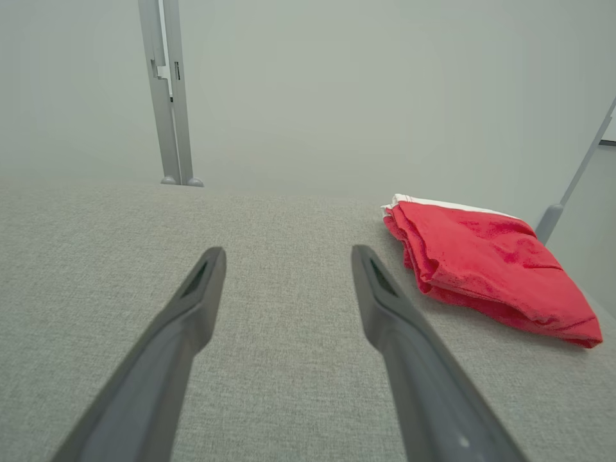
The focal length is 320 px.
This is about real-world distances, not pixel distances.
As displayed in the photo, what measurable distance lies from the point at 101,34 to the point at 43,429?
2.416 feet

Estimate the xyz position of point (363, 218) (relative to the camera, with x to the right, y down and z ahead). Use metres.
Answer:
(0.069, -0.015, 0.408)

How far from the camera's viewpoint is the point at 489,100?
719mm

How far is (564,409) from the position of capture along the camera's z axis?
0.223 meters

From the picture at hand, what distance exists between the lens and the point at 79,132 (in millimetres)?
701

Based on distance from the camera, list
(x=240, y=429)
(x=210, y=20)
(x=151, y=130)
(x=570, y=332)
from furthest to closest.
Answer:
1. (x=151, y=130)
2. (x=210, y=20)
3. (x=570, y=332)
4. (x=240, y=429)

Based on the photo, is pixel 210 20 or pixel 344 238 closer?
pixel 344 238

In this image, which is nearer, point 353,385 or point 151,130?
point 353,385

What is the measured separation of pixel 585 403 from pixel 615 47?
795 mm

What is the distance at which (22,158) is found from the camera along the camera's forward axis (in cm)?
72.5

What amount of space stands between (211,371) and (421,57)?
70.7 cm

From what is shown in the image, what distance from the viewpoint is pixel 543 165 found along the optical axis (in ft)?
2.645

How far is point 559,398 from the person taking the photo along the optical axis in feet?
0.753

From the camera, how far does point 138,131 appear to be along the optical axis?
0.711m

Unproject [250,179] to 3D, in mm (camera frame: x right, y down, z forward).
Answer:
(-144, -128, 791)

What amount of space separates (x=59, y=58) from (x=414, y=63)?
0.753m

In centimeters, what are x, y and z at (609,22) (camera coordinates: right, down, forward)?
(59.8, -41.3, 64.7)

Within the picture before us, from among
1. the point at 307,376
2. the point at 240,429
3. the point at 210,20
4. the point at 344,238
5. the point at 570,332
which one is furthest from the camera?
the point at 210,20

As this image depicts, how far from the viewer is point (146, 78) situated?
0.652 metres

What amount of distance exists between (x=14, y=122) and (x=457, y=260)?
0.964m

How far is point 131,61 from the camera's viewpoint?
63.3 cm

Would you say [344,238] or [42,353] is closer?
[42,353]

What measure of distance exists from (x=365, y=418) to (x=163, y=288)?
17.7 cm
